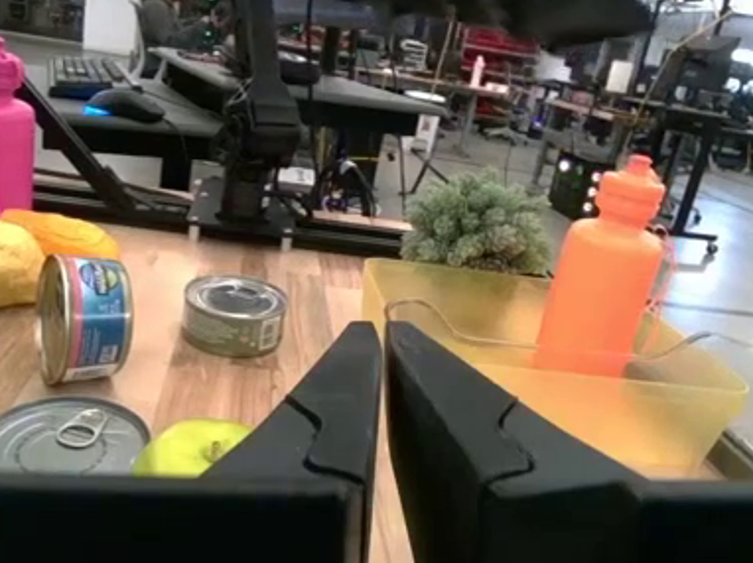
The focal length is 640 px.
### Where's the green apple relative to you, gripper frame, all three ways?
(A) right by 71 millimeters, up by 138 millimeters, forward by 146 millimeters
(B) left by 71 millimeters, up by 138 millimeters, forward by 146 millimeters
(C) left by 71 millimeters, down by 138 millimeters, forward by 146 millimeters
(D) right by 71 millimeters, down by 138 millimeters, forward by 146 millimeters
C

### Robot, how far up or down in your own frame do you need to shift to line up with the yellow bin at column 655, row 414?
(A) down by 210 millimeters
(B) up by 210 millimeters
A

### What direction, left or right, puts the gripper in line with the matte orange bottle at column 610, row 254?
(A) right
(B) left
A

### How far to the left or right of where the gripper is pointing is the yellow bin at column 655, row 414?
(A) left by 218 millimeters
(B) right by 218 millimeters
B

### would 200 millimeters of forward travel leave the gripper short of the silver can at column 233, row 304
(A) No
(B) Yes
B

